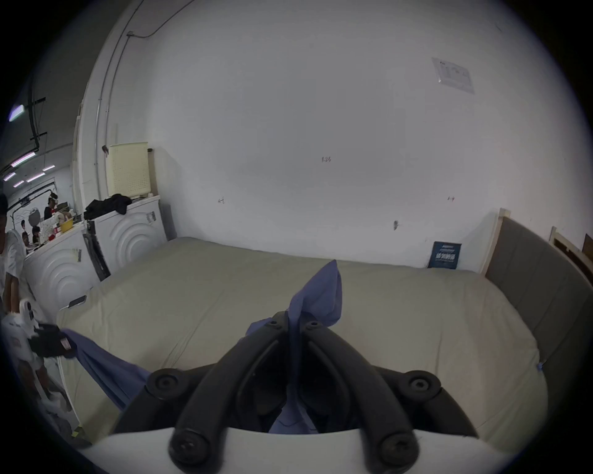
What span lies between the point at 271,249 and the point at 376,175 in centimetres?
67.7

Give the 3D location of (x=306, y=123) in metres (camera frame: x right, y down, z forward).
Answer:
(0.044, -0.523, 0.700)

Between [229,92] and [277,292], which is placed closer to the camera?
[277,292]

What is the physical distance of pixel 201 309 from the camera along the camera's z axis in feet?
1.711

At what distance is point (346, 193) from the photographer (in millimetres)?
767

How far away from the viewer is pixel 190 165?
1.001 metres

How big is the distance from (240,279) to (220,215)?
0.537 meters

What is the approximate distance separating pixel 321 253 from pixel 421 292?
524mm

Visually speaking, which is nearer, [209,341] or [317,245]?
[209,341]

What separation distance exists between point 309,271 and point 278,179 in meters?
0.470

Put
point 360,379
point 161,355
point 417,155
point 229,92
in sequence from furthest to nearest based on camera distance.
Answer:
point 229,92 > point 417,155 > point 161,355 > point 360,379

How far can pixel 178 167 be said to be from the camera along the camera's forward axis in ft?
3.443

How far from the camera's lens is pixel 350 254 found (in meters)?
0.860

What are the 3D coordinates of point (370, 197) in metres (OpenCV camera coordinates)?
(0.333, -0.180, 0.736)

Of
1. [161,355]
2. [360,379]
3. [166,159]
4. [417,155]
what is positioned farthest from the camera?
[166,159]

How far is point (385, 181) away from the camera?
686 mm

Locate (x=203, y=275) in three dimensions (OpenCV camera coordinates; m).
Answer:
(-0.423, 0.174, 0.719)

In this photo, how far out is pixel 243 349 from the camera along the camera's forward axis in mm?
66

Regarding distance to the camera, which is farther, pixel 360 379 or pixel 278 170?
pixel 278 170

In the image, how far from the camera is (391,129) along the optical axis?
0.590m

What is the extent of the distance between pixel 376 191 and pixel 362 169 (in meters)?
0.115

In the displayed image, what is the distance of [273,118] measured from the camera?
2.408ft

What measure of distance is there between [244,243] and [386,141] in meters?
0.946
